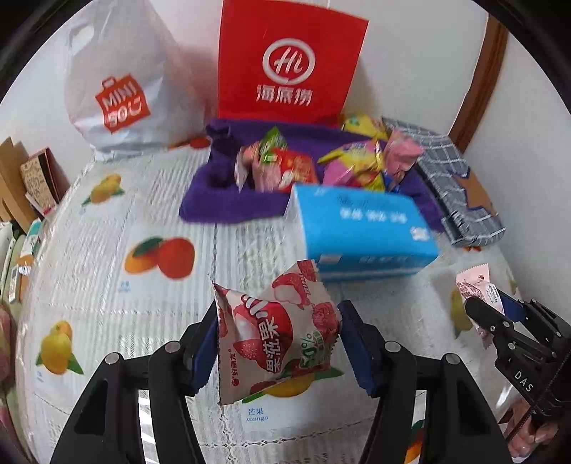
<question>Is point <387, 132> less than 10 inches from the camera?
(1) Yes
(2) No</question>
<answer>2</answer>
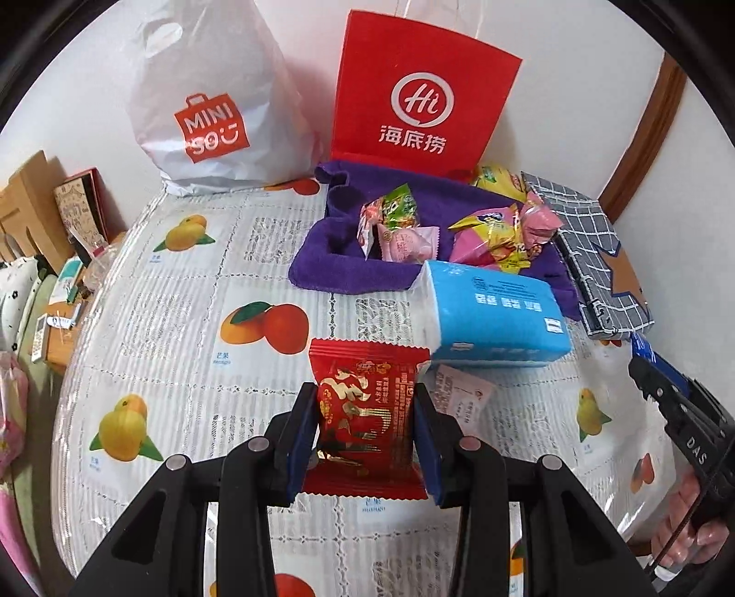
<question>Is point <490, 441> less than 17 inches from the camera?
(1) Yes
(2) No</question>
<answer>1</answer>
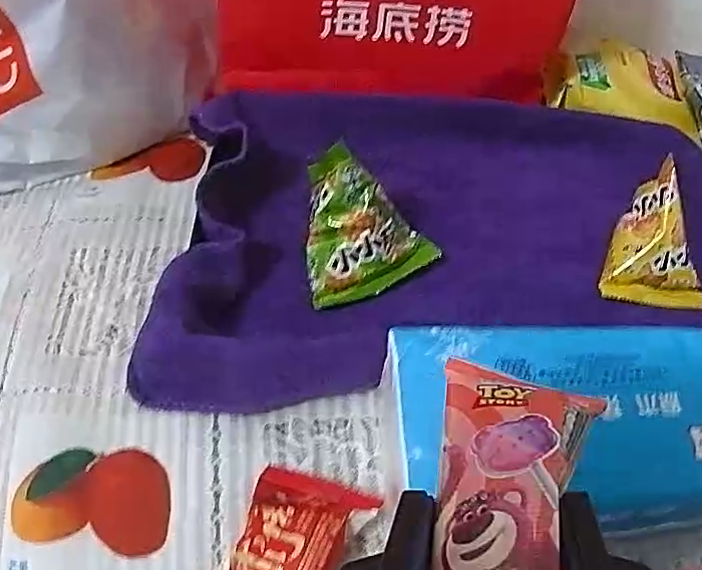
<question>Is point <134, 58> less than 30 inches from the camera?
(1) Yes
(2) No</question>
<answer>1</answer>
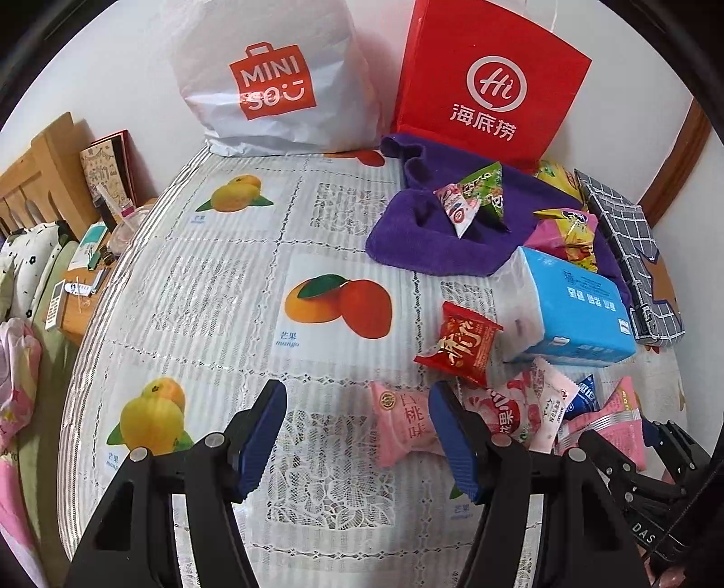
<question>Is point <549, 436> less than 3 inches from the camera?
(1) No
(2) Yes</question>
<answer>1</answer>
